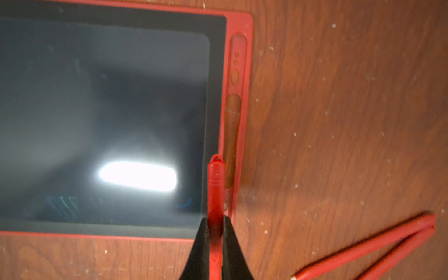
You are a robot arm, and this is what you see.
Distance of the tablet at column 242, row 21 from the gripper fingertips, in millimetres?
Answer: Distance is 113 mm.
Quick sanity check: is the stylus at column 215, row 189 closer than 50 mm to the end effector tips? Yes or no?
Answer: yes
